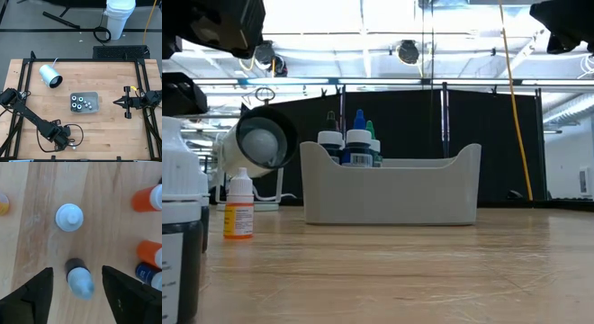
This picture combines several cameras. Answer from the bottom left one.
Q1. Which direction along each gripper axis, and how far, to get the fingertips on the white-capped bottle at (69,217)? Roughly is fine. Answer in a sentence.
A1. Reaching the white-capped bottle at (69,217) means the fingers travel 7 millimeters to the left, 42 millimeters up and 17 millimeters back.

Q2. How far are the tips of the gripper jaws from the pale blue cap at (78,279)? Roughly is fine. Answer in a sentence.
A2. The gap between the jaw tips and the pale blue cap at (78,279) is about 21 millimeters.

